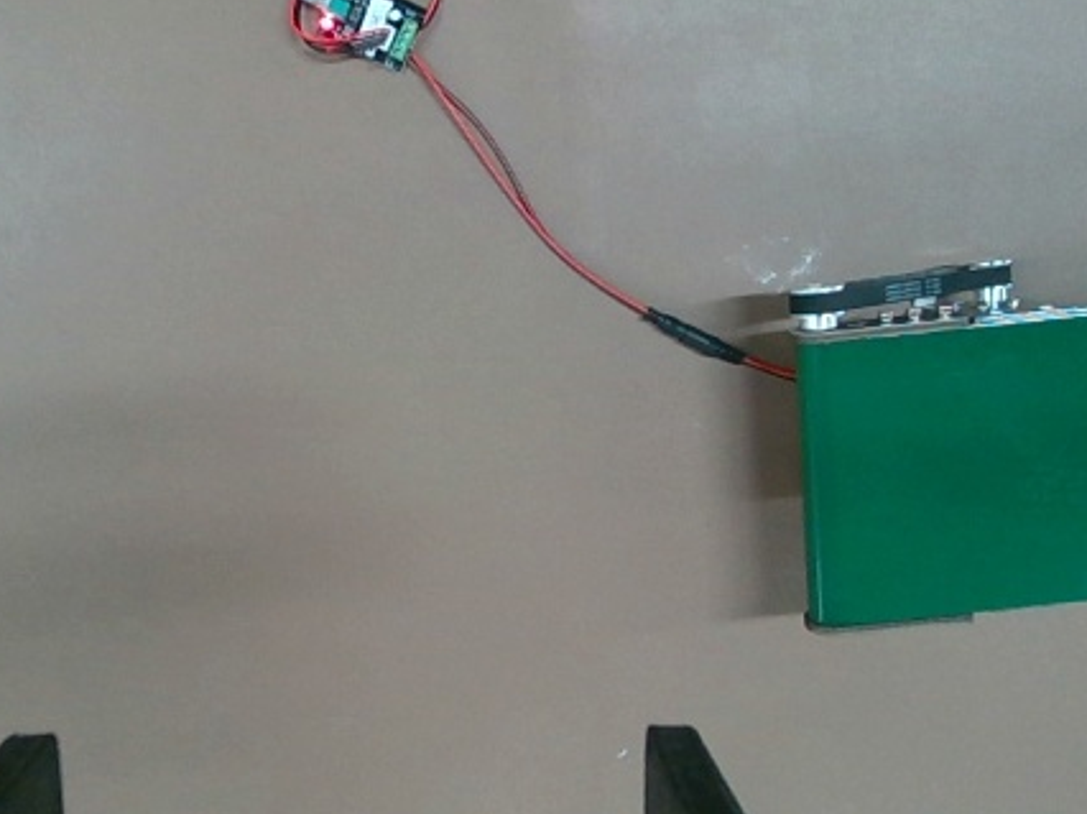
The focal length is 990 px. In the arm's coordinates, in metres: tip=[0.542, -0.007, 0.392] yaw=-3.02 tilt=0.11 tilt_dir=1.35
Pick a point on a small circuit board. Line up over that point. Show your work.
Small circuit board: pixel (366, 8)
Where the gripper would land: (428, 355)
Offset right in the image ≈ -0.029 m
Offset up in the image ≈ 0.186 m
Image right, in the arm's axes = (cos(yaw), sin(yaw)) = (cos(-3.02), sin(-3.02)) = (-0.993, -0.121)
Image up, in the arm's axes = (-sin(yaw), cos(yaw)) = (0.121, -0.993)
Move = offset right · image right + offset up · image up = -0.029 · (-0.993, -0.121) + 0.186 · (0.121, -0.993) = (0.051, -0.181) m
Target = tip + move = (0.542, -0.007) + (0.051, -0.181) = (0.593, -0.188) m
Distance to move = √(0.051² + (-0.181)²) = 0.188 m
Lined up already (within 0.02 m)? 0.188 ≥ 0.02, so no
